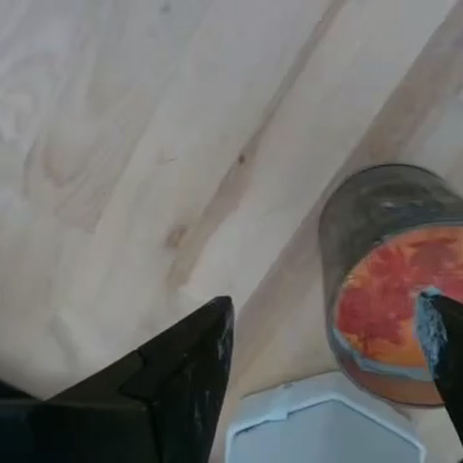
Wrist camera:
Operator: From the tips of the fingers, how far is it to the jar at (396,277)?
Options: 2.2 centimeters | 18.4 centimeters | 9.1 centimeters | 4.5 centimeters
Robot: 4.5 centimeters
